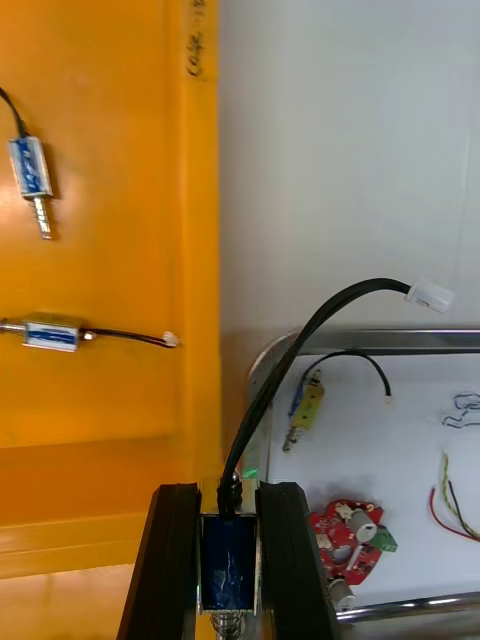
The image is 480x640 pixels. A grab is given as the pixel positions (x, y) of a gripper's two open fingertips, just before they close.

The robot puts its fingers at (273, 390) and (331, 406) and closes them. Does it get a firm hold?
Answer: Yes

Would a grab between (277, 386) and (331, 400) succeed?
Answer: Yes

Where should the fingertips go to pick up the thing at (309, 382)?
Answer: [[274, 402], [324, 410]]

